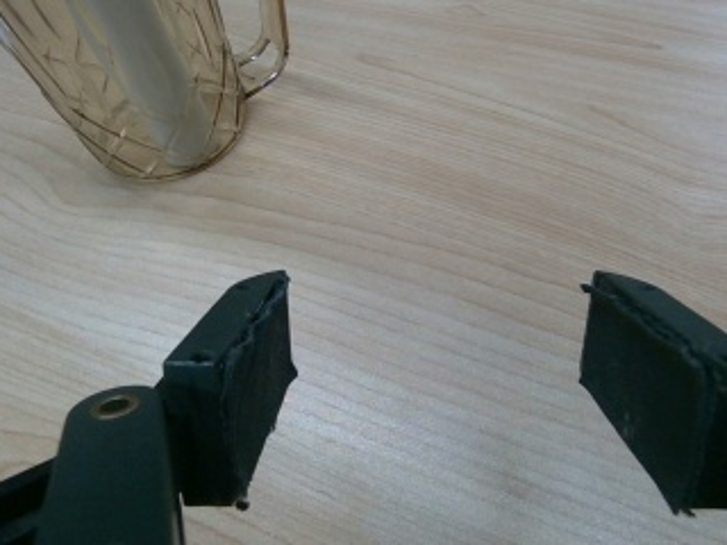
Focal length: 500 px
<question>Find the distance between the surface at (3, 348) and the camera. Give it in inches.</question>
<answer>7.1</answer>
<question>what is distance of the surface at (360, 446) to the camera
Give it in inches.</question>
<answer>5.9</answer>
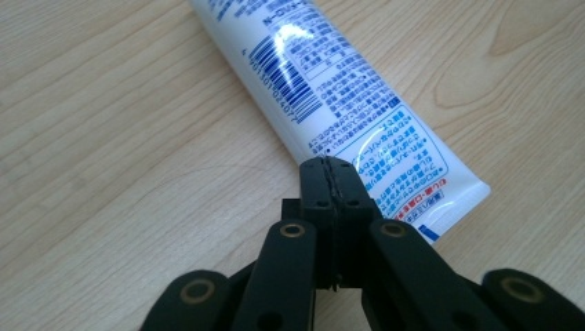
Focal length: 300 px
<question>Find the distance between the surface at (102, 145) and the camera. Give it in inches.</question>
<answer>5.0</answer>
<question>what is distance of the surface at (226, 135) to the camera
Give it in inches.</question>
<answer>5.1</answer>
